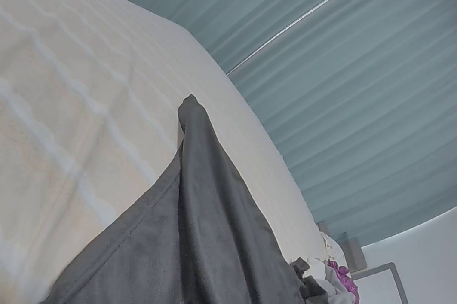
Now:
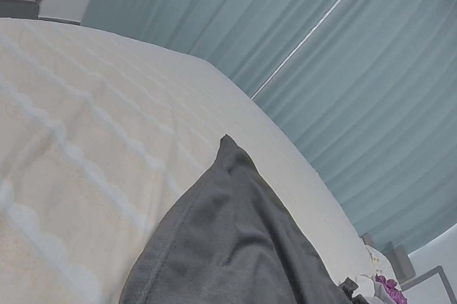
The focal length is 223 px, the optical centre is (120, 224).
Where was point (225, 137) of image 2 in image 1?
[190, 98]
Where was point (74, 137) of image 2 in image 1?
[5, 71]
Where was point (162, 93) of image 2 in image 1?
[124, 44]
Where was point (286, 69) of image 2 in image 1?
[266, 51]
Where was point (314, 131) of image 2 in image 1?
[284, 116]
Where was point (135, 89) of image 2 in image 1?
[93, 35]
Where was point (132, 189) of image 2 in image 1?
[62, 129]
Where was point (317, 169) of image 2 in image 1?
[283, 153]
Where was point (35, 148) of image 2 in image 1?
out of view
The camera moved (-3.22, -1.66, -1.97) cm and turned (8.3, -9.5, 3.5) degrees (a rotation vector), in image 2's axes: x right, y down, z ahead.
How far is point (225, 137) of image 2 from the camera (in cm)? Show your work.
Same point in image 1: (190, 98)
Lens distortion: too large to triangulate
Depth by eye ≈ 37.0 cm
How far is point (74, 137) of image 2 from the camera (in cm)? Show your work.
Same point in image 1: (5, 71)
Lens distortion: too large to triangulate
Depth by eye ≈ 20.4 cm
